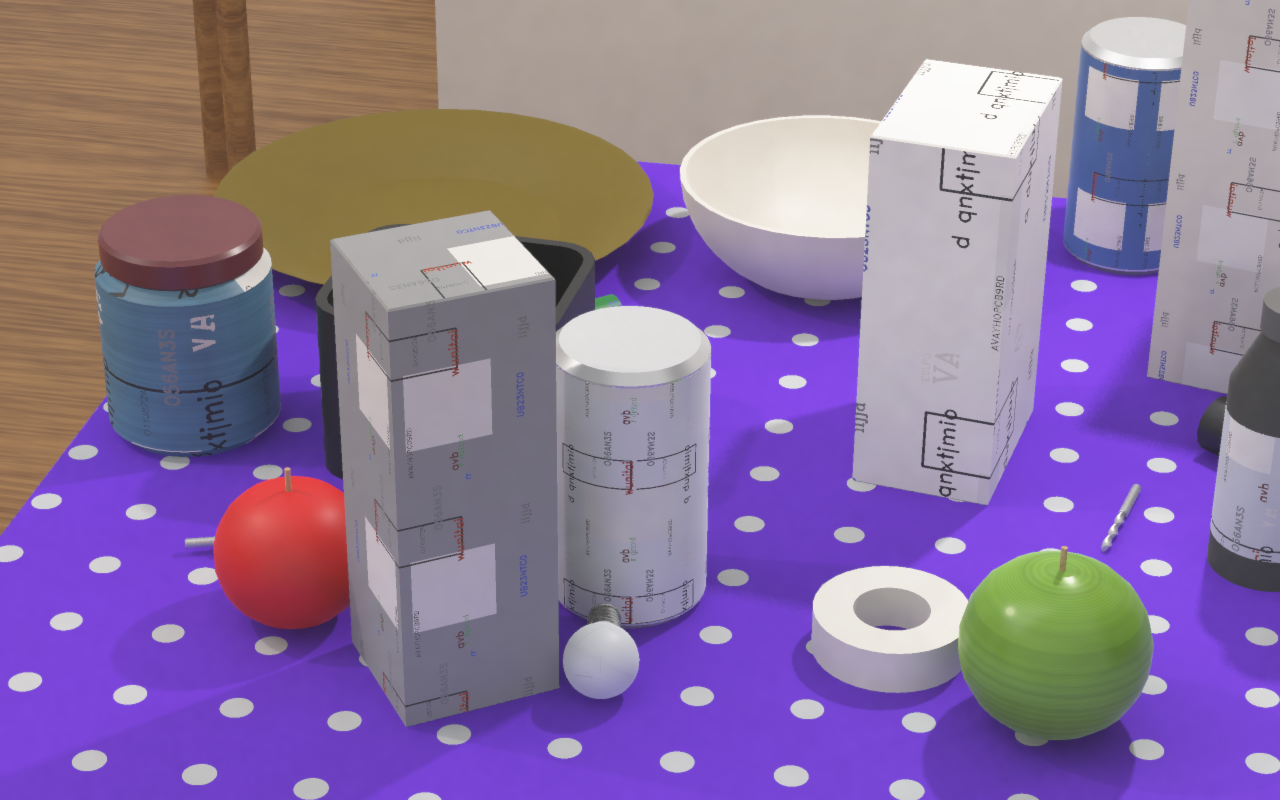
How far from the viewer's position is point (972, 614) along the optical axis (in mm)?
1052

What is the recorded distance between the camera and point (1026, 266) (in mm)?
1208

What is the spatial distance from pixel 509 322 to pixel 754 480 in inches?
10.40

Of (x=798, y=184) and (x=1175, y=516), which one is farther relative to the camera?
(x=798, y=184)

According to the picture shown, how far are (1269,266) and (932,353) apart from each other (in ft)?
0.622

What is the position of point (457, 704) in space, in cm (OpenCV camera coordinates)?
(-7.3, 12.1, 107.6)

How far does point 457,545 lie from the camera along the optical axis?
1040mm

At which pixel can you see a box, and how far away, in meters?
(954, 278), 1.173 meters

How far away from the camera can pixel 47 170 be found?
3024 mm

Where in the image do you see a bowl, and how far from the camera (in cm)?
(785, 195), 146.5 cm

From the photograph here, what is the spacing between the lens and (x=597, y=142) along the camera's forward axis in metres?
1.514

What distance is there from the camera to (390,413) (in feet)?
3.289

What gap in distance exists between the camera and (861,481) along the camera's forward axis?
48.71 inches

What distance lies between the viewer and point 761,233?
4.406 ft

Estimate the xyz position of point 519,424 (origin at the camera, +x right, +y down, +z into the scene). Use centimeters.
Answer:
(-4.6, 0.9, 102.7)

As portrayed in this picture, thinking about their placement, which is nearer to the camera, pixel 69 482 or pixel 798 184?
pixel 69 482

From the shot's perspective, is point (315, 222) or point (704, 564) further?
point (315, 222)

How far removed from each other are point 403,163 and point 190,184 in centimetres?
151.8

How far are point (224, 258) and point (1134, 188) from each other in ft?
1.579
